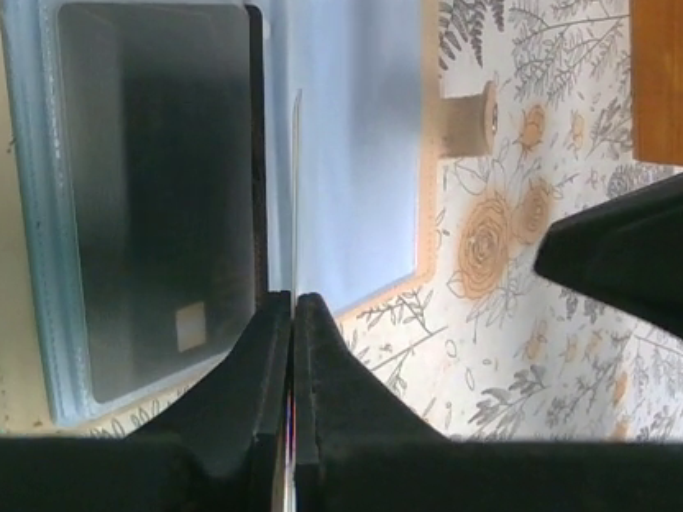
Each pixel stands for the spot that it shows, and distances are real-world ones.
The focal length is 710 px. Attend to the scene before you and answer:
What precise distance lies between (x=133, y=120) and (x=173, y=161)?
0.014m

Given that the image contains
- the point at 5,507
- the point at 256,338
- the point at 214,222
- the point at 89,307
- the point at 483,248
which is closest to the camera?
the point at 5,507

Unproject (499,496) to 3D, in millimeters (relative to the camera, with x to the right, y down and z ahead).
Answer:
(7, 11, 33)

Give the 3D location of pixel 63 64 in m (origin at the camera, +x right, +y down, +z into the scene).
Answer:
(-0.054, -0.037, 0.133)

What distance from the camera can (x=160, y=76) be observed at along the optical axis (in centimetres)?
14.9

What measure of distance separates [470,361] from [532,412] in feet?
0.257

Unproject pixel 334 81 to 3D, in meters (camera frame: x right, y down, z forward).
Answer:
(-0.002, -0.048, 0.192)

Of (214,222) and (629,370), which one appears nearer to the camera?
(214,222)

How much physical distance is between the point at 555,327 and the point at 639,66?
0.141 meters

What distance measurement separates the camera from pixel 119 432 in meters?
0.173

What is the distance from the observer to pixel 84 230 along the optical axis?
0.145m

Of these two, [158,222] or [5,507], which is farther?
[158,222]

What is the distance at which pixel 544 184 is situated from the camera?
0.320 m

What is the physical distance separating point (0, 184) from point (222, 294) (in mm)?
62

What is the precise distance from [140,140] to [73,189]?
1.8 cm

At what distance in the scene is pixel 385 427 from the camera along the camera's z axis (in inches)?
3.19

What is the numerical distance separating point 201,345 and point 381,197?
0.076 metres

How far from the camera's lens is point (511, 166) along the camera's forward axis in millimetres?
295

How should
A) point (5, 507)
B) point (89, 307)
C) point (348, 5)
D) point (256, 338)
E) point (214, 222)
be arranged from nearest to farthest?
point (5, 507) → point (256, 338) → point (89, 307) → point (214, 222) → point (348, 5)

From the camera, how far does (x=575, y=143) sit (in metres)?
0.337

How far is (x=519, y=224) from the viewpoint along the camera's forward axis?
0.309m

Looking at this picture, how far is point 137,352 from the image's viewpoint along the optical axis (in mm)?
161

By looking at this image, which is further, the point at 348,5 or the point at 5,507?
the point at 348,5
